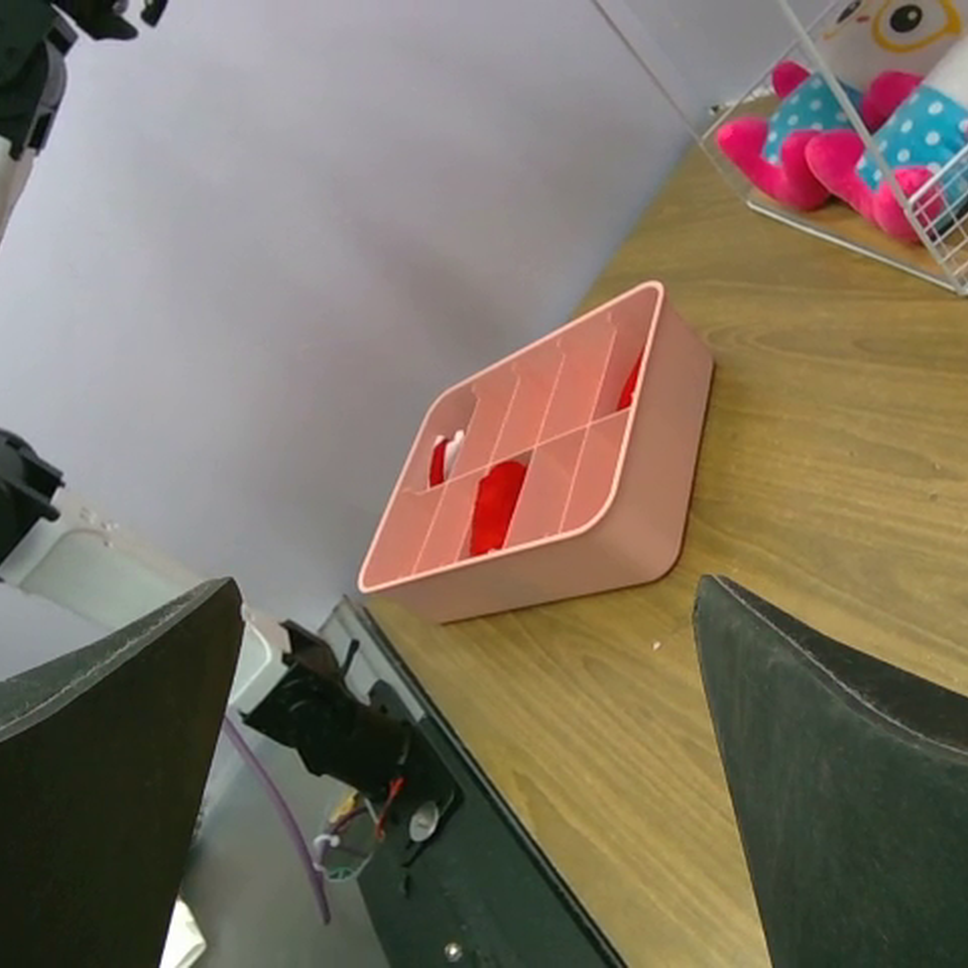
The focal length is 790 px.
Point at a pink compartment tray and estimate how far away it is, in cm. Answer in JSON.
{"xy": [561, 408], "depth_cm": 66.5}
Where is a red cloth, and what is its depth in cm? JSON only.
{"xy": [503, 482], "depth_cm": 64.0}
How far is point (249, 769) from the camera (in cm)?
86.0
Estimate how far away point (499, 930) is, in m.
0.484
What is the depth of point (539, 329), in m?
0.944
